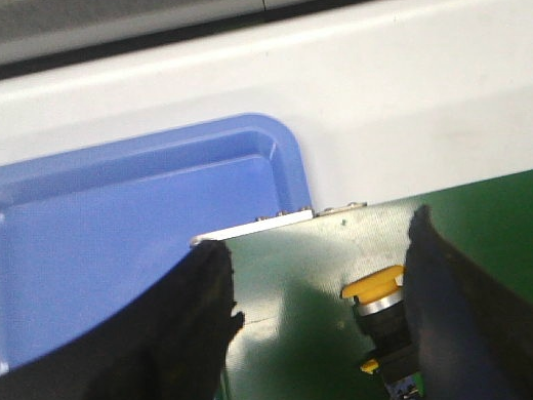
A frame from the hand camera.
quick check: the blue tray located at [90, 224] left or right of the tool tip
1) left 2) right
1)
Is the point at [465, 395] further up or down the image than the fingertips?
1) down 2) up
1)
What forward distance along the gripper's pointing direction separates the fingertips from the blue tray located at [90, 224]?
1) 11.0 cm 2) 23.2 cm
2)
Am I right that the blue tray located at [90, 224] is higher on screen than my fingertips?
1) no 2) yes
2)
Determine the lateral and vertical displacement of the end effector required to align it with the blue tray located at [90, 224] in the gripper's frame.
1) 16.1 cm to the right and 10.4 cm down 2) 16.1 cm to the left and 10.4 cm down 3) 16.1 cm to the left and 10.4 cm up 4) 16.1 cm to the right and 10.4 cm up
2)
